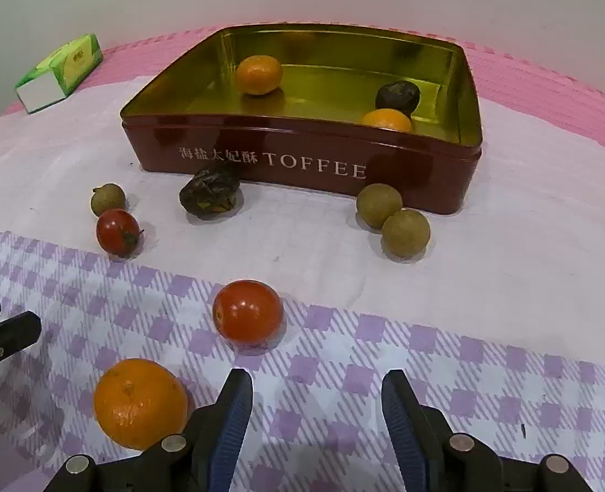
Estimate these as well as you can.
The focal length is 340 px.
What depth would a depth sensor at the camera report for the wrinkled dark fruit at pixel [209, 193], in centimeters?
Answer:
18.3 cm
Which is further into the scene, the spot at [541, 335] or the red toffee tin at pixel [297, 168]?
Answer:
The red toffee tin at pixel [297, 168]
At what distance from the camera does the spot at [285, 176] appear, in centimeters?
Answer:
20.7 cm
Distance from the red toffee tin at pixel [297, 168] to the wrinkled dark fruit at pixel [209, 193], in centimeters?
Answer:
5.3 cm
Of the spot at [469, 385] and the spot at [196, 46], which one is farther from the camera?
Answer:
The spot at [196, 46]
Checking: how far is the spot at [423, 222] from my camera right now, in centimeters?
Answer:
16.4 cm
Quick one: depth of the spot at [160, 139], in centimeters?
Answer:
20.8 cm
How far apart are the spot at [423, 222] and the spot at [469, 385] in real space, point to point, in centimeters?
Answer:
8.3 cm
